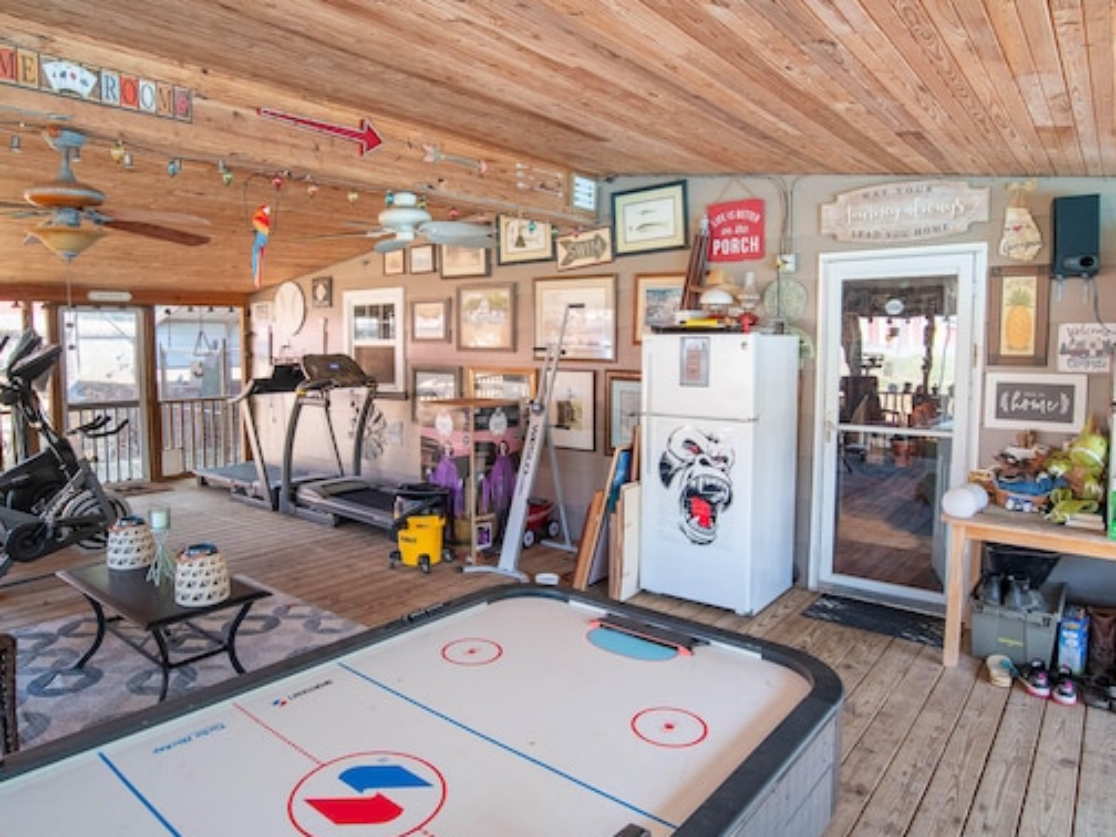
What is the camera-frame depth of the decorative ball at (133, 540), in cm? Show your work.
Edges: (131, 516), (131, 571)
Actual span across the line of sight ≈ 26.3 cm
Span in pixels = 571 - 516 = 55 px
Focal length ≈ 760 px
Distance = focal length · actual span / span in pixels = 760 · 26.3 / 55 = 363.4 cm
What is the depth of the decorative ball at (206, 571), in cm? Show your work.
Edges: (203, 542), (203, 607)
Actual span across the line of sight ≈ 27.1 cm
Span in pixels = 607 - 542 = 65 px
Distance = focal length · actual span / span in pixels = 760 · 27.1 / 65 = 316.9 cm
